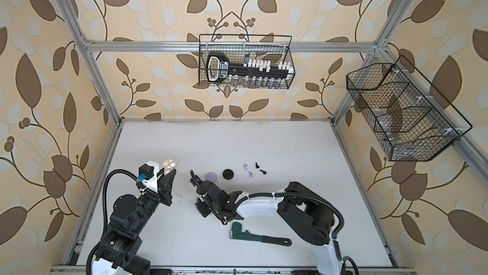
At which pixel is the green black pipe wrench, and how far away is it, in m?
(236, 233), 0.841 m
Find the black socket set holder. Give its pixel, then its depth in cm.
(219, 68), 85.1 cm
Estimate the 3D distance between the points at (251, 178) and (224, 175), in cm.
12.2
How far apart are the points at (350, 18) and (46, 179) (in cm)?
121.7
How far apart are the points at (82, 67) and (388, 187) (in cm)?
133.5
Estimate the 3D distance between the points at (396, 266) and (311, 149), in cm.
53.4
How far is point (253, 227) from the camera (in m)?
0.858
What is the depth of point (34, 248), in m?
0.713
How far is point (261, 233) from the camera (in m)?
0.839
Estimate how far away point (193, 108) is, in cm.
120.4
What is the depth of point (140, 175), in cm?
57.5
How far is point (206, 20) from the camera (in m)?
0.867
